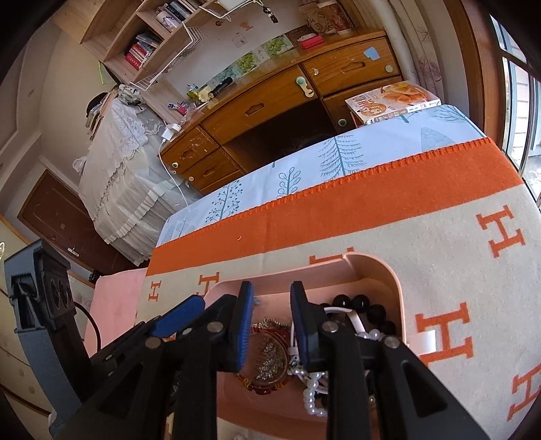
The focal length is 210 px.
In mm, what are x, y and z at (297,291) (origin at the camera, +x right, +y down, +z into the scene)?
(14, 31, 107)

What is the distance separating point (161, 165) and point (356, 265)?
4.069ft

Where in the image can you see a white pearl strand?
[312,392]

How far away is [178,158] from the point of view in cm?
93.9

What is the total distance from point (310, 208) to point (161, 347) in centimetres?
20.7

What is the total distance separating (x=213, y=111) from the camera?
72.6cm

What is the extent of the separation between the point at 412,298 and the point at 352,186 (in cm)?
13.6

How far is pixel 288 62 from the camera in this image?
522 millimetres

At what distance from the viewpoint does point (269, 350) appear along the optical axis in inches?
6.25

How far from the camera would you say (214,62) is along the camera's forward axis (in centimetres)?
90.5

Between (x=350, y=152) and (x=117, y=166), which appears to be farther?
(x=117, y=166)

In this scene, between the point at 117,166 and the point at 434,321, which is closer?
the point at 434,321

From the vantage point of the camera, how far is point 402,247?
0.152 meters

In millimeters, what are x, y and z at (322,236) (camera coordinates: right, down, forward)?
(52, 3, 208)

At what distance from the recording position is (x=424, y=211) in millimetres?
152

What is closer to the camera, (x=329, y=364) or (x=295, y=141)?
(x=329, y=364)

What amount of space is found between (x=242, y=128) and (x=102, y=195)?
136.6cm

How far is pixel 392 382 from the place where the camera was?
45mm
